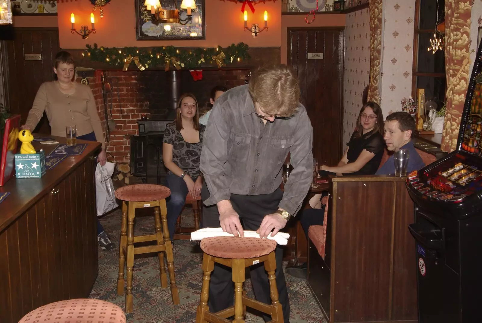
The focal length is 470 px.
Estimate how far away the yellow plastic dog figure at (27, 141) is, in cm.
233.2
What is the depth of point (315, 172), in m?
3.322
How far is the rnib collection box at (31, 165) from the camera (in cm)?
224.8
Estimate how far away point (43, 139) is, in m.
3.463
